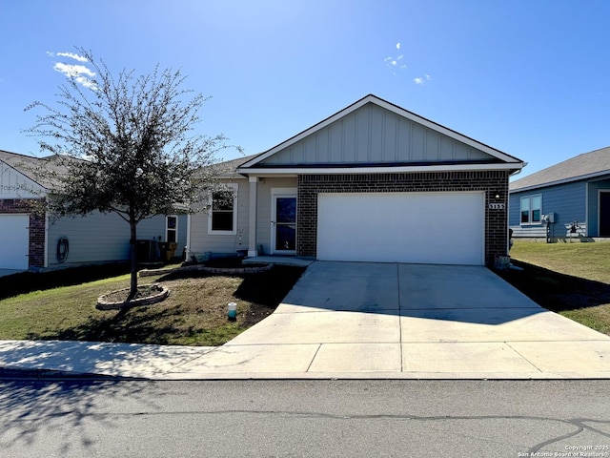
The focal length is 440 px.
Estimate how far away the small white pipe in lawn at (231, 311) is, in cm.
882.0
